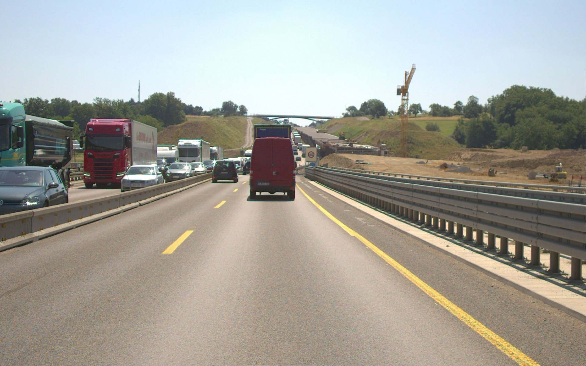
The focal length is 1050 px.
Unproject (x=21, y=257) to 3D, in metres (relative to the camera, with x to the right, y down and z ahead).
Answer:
(-4.30, 1.25, 16.68)

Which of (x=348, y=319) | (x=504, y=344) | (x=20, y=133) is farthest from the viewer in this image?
(x=20, y=133)

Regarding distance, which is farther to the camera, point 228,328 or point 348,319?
point 348,319

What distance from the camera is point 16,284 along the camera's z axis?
43.0 feet

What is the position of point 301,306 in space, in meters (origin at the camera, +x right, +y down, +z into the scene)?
(0.11, 1.37, 11.35)

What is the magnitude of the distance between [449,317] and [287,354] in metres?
2.77

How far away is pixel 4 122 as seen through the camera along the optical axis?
3587cm

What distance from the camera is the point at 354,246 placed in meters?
19.7

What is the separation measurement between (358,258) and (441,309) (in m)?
6.05

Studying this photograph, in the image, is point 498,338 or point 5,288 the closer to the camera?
point 498,338

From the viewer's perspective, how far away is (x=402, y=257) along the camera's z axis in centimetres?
1746

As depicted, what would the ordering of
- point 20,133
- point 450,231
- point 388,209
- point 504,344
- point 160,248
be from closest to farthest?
1. point 504,344
2. point 160,248
3. point 450,231
4. point 388,209
5. point 20,133

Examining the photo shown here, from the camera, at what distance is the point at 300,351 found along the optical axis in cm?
870

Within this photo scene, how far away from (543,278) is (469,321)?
3708mm

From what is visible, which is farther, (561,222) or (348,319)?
(561,222)

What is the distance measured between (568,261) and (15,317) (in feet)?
24.8

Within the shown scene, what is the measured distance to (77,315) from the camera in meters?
10.5

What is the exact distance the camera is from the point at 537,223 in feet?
47.3

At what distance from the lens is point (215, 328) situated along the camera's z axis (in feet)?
32.2

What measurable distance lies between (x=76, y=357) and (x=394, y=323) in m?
3.31

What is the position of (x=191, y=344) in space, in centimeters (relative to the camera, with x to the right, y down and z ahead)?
(-84, 140, 889)

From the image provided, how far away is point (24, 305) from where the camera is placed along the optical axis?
439 inches

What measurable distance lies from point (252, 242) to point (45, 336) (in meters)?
11.3
